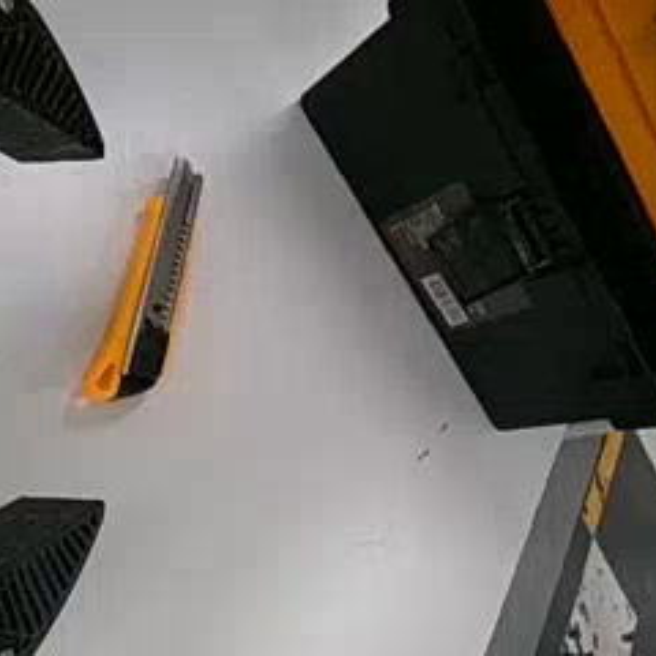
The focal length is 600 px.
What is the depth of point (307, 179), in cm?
44.3
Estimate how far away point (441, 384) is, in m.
0.493
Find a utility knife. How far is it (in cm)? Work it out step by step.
Location: (146, 280)
Endpoints: (124, 276), (178, 295)
Apparent span = √((178 - 124)² + (295 - 276)²) = 57 px
True span ≈ 2.9 cm
Distance from the camera = focal length × true span / apparent span = 600 × 2.9 / 57 = 30.5 cm
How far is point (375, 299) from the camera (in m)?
0.461
